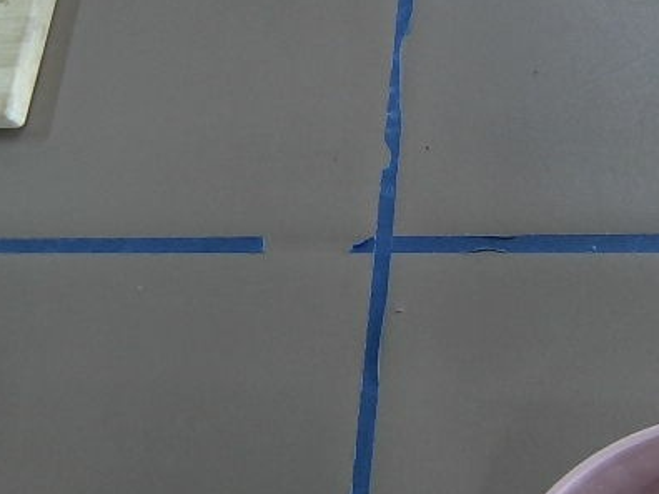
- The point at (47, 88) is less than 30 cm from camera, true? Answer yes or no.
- No.
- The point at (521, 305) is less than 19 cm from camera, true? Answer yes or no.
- No.
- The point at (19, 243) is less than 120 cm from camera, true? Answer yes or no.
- Yes.
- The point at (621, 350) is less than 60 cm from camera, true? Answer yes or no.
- Yes.
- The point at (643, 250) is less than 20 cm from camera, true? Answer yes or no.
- No.
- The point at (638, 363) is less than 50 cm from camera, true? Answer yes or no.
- Yes.
